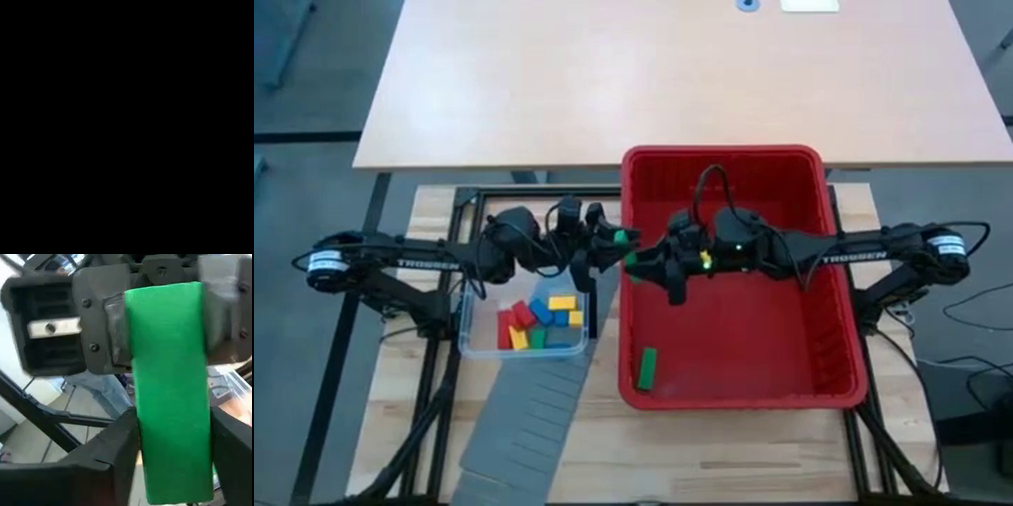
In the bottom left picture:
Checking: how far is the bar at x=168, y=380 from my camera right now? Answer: approx. 9.0 cm
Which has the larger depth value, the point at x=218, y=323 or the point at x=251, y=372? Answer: the point at x=251, y=372
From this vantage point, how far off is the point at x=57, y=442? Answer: approx. 63.2 cm
